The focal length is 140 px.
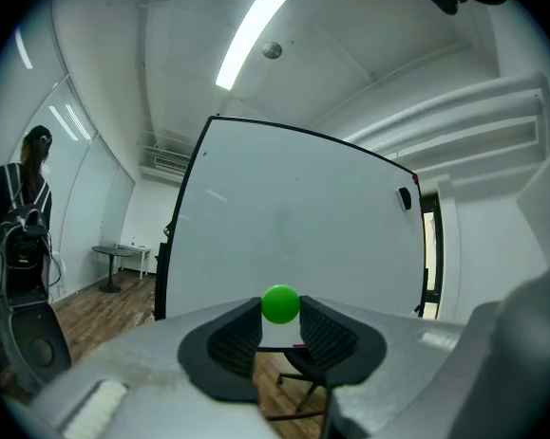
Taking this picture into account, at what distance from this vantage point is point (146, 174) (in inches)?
117.02

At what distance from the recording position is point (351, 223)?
1.779 feet

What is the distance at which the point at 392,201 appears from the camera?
1.988ft

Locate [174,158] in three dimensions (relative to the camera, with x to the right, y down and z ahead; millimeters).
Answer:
(-2485, -1518, 2985)

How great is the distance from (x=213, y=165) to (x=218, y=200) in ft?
0.484

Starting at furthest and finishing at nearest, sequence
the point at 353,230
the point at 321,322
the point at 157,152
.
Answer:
the point at 157,152, the point at 353,230, the point at 321,322

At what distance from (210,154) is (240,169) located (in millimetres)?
145

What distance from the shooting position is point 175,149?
2812 mm

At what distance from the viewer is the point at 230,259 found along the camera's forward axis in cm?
45.2

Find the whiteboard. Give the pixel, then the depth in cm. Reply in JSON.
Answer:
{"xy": [293, 226], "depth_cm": 50.5}

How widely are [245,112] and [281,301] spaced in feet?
8.213

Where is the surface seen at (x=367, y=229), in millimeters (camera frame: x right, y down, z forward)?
(391, 43, 548)

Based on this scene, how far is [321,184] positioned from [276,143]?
0.834ft

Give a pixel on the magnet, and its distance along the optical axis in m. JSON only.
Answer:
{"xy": [280, 303], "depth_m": 0.105}

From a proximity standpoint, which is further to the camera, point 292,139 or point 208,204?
point 292,139

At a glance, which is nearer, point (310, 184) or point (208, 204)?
point (208, 204)

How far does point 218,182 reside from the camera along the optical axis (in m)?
0.498

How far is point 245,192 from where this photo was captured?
1.658 ft

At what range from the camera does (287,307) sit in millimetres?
107
